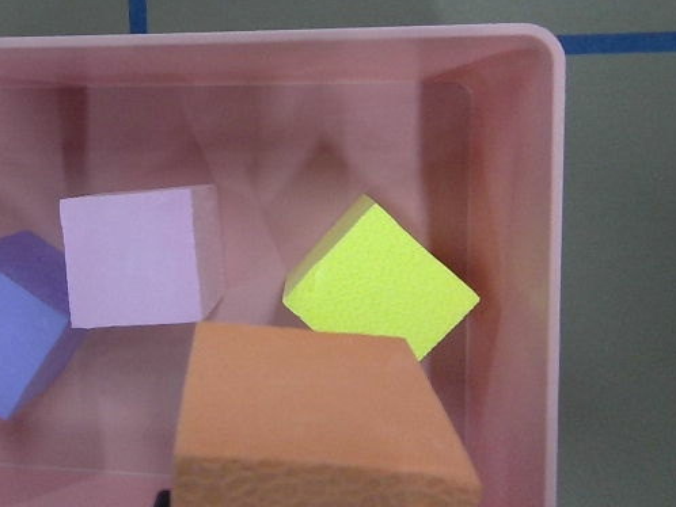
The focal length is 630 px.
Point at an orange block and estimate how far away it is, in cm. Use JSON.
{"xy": [299, 418], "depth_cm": 12.9}
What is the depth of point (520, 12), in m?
0.320
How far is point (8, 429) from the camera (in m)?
0.366
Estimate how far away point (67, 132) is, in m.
0.351
